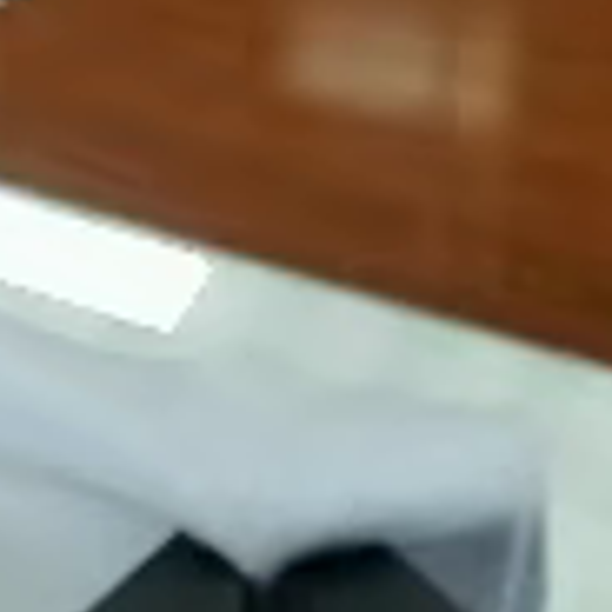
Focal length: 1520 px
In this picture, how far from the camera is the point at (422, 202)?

Depth: 90.5 centimetres.

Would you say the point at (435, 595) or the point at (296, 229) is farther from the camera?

The point at (296, 229) is farther.

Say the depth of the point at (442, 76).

Somewhere near 97.3 centimetres.

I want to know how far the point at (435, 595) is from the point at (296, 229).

Roughly 74.5 centimetres in a straight line.

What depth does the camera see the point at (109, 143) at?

95.6 centimetres, roughly.

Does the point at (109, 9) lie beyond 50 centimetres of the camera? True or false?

True

